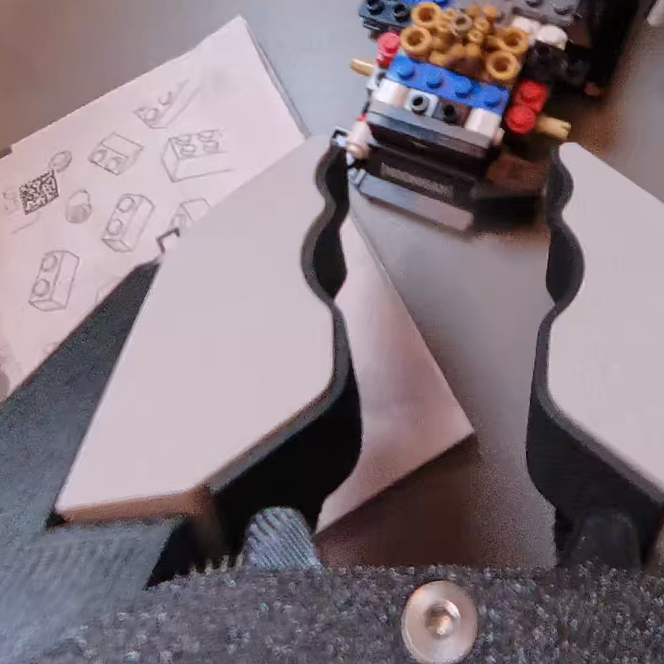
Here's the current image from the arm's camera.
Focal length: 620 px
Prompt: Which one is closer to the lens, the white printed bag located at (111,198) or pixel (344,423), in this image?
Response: Pixel (344,423).

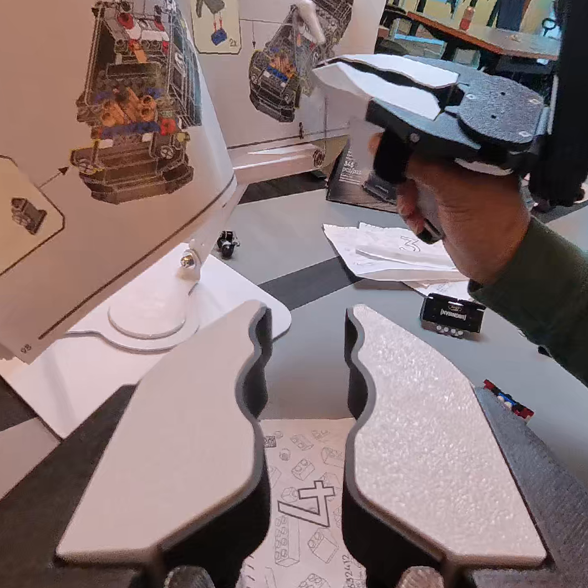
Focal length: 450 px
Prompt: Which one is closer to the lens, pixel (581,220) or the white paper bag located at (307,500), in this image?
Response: The white paper bag located at (307,500).

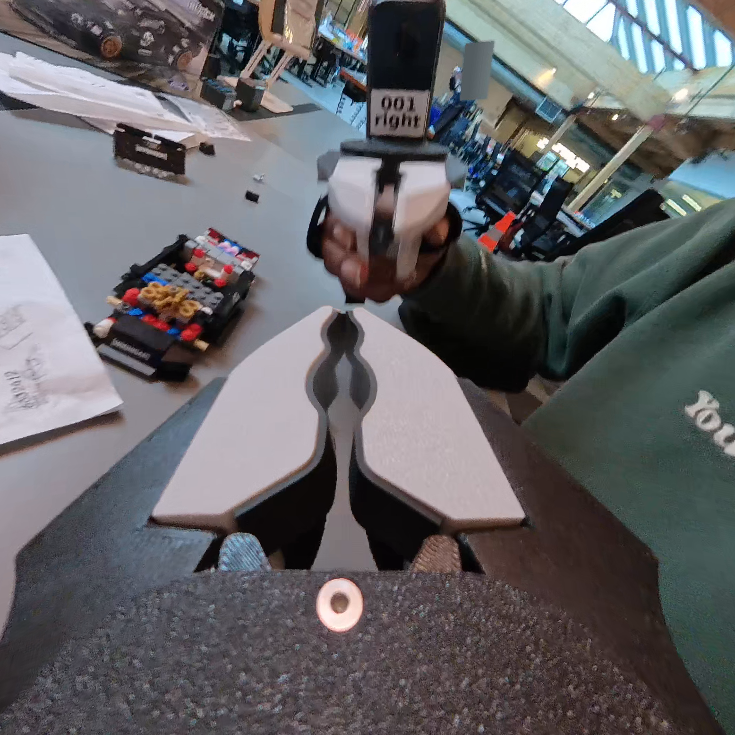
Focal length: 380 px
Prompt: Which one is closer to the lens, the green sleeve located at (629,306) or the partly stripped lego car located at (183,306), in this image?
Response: The partly stripped lego car.

